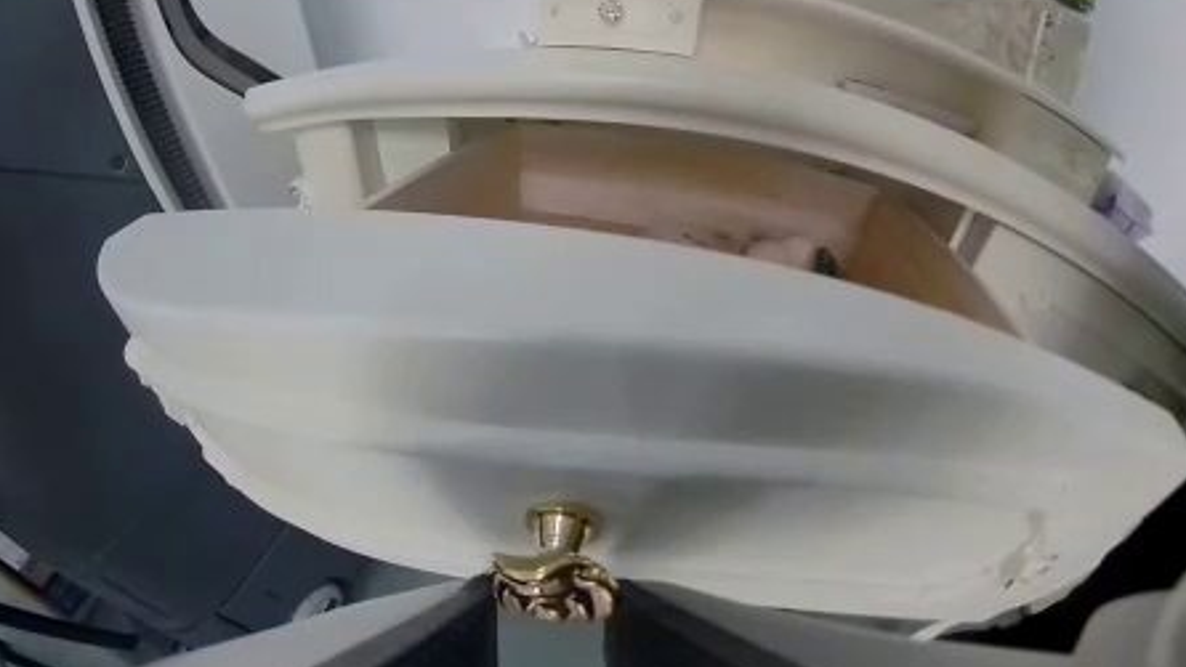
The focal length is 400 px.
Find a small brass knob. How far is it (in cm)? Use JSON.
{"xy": [551, 585], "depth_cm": 9.3}
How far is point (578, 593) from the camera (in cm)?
9.3
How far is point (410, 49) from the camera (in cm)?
51.3
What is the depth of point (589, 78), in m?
0.157
